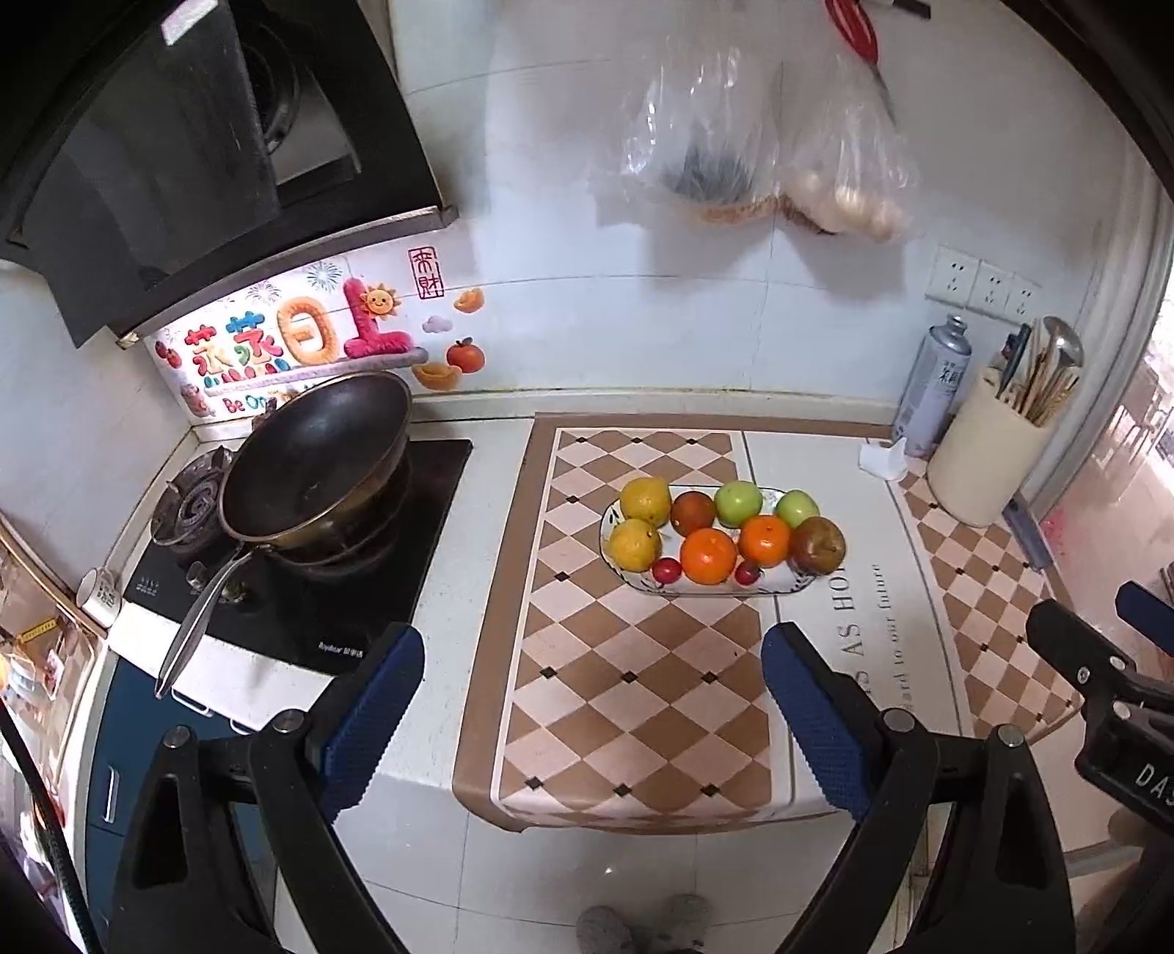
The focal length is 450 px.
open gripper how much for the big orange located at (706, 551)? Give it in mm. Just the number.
64
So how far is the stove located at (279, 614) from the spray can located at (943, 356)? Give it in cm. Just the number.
102.5
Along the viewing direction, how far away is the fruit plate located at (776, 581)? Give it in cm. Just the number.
49.0
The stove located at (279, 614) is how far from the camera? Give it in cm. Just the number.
50.2
